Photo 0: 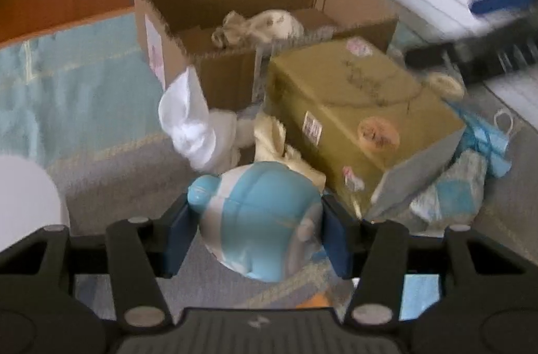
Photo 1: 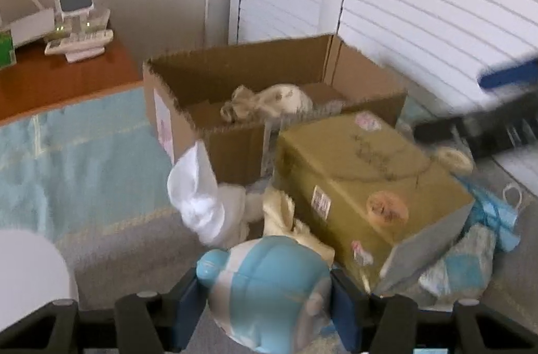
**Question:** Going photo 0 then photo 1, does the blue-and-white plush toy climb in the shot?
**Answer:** no

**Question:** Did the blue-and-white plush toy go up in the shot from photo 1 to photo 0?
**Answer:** yes

